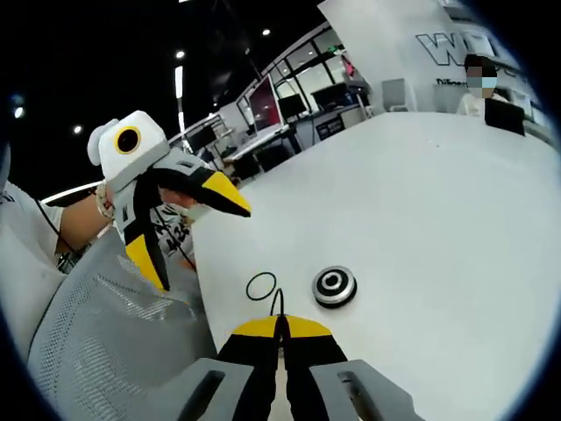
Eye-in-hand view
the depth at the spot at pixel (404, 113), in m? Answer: Looks like 0.719 metres.
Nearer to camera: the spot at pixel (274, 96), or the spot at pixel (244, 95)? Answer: The spot at pixel (274, 96) is closer to the camera.
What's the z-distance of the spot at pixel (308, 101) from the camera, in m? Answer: Somewhere near 3.386 metres.
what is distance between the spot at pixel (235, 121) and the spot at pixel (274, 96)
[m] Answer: Around 5.270 metres.
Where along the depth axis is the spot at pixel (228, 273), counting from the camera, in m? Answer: About 0.274 metres from the camera.
